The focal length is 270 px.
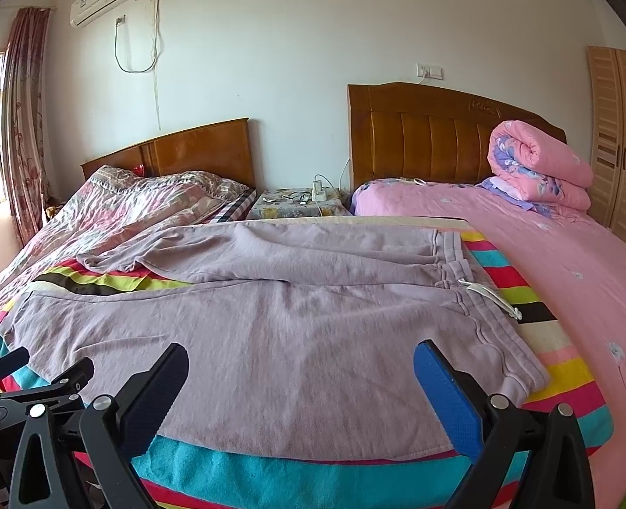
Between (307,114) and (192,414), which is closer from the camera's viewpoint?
(192,414)

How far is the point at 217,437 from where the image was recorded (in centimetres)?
19.5

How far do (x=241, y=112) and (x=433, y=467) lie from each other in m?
1.797

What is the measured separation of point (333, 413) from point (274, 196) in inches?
58.27

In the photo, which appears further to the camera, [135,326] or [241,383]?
[135,326]

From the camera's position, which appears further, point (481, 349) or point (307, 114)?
point (307, 114)

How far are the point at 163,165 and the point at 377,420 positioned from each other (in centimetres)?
193.0

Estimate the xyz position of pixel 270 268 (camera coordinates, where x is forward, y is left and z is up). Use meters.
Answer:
(0.406, 0.065, -0.021)

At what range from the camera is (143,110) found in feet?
4.715

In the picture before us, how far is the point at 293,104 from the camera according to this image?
4.818ft

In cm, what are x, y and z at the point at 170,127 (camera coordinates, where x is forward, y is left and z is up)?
(152.0, 95.8, 88.2)

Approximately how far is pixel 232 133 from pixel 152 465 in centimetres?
169.3

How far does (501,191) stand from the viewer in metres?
1.206

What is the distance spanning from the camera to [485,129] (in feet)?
4.365

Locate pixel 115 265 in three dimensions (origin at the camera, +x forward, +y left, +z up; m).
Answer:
(0.488, 0.442, -0.019)

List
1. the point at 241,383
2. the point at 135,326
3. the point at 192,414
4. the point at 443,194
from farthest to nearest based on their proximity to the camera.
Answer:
1. the point at 443,194
2. the point at 135,326
3. the point at 241,383
4. the point at 192,414

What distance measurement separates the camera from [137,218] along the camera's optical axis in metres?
1.250

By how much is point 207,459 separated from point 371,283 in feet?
1.009

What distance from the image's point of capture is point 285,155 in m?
1.626

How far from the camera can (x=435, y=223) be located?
1.997ft

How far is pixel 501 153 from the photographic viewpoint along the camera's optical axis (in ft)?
3.899

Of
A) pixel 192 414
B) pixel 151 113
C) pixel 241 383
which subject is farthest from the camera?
pixel 151 113

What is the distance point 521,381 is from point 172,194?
1549mm
